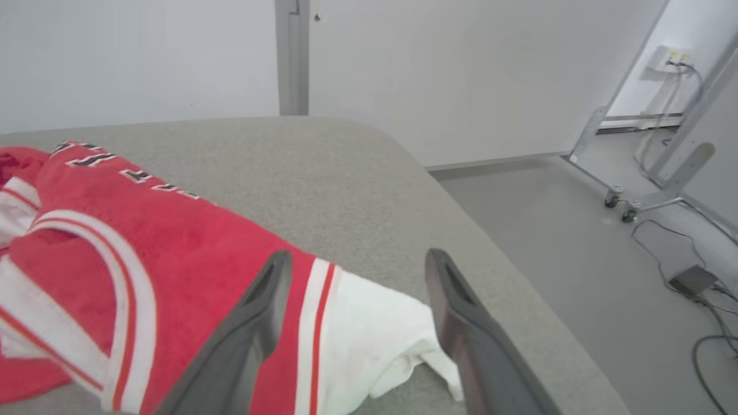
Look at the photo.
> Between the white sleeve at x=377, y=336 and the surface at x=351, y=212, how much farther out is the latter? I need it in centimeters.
11.7 centimeters
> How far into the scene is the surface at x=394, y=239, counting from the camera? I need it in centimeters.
27.4 centimeters
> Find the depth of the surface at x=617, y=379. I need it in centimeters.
60.5 centimeters
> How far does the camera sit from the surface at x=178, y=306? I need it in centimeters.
14.9 centimeters
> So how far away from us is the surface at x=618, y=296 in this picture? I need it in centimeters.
75.8 centimeters
